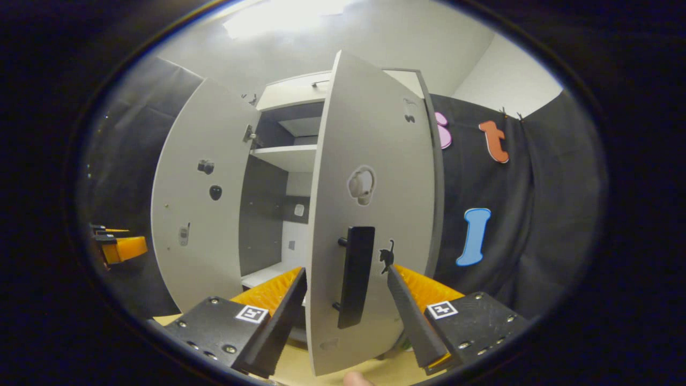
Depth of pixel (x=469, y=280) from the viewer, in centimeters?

approx. 61.1 centimeters

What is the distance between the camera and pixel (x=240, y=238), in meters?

approx. 0.430 meters

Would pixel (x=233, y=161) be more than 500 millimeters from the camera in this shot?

no

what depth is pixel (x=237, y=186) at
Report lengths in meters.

approx. 0.398 meters

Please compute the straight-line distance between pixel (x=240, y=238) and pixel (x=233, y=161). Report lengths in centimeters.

approx. 25.3 centimeters

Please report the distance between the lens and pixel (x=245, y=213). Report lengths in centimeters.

approx. 45.3 centimeters

